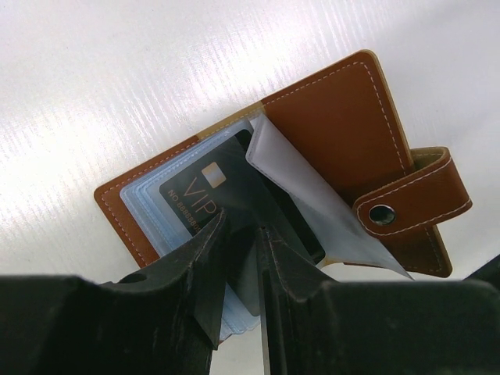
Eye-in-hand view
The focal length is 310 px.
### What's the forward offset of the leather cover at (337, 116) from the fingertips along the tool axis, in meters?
0.024 meters

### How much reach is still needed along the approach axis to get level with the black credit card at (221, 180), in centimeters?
1.8 centimeters

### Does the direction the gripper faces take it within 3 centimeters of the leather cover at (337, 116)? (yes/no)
No

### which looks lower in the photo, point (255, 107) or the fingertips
The fingertips

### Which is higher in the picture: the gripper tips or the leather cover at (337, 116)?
The leather cover at (337, 116)

